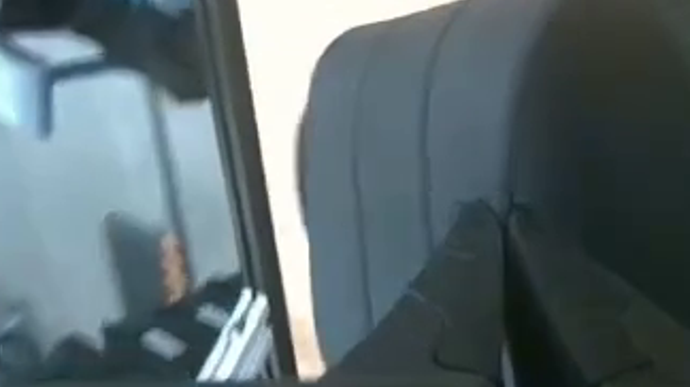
Q1. Which one is more distant from the lens: the surface at (222, 94) or the surface at (482, 192)? Return JSON.
A1. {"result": "surface at (222, 94)"}

Q2. Give me the range from the camera to the surface at (256, 281). (in cm) Return JSON.
A2. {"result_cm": 36.7}

Q3. Is the camera closer to the surface at (620, 322) than to the surface at (286, 145)? Return JSON.
A3. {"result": true}

